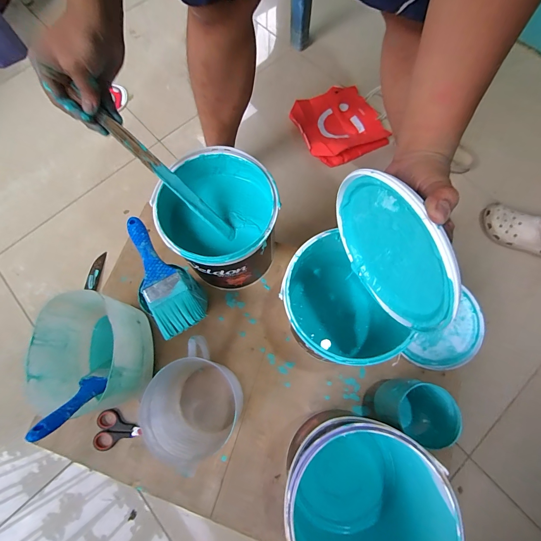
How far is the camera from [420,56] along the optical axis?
11.32 inches

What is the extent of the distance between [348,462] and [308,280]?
31.6cm

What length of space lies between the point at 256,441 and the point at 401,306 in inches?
13.21

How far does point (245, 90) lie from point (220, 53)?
0.317 feet

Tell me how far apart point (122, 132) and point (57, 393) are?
1.264 ft

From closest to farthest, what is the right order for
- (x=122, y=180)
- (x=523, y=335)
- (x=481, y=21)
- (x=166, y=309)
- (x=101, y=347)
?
(x=481, y=21)
(x=166, y=309)
(x=101, y=347)
(x=523, y=335)
(x=122, y=180)

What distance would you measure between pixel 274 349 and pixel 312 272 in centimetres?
16.0

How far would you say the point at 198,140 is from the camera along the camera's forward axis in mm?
939

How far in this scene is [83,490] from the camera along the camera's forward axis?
1.142 metres

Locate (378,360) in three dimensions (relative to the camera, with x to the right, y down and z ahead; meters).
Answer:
(0.133, 0.110, 0.362)

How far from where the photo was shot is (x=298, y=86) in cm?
103.1

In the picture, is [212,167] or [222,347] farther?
[222,347]

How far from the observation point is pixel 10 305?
82.1 cm

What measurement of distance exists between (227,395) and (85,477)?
109.7cm

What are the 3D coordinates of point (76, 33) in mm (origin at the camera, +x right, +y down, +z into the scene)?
(-206, -252, 314)

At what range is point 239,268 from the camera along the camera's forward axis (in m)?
0.468

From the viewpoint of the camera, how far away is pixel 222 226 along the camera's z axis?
1.493 feet

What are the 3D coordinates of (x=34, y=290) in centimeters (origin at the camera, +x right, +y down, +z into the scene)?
(-62.9, 5.4, 78.9)

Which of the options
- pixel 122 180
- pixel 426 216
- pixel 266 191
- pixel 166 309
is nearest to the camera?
pixel 426 216

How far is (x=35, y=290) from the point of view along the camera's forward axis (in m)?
0.789

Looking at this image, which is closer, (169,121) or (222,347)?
(222,347)

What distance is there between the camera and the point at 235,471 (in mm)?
478

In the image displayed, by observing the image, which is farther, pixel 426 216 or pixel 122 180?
pixel 122 180
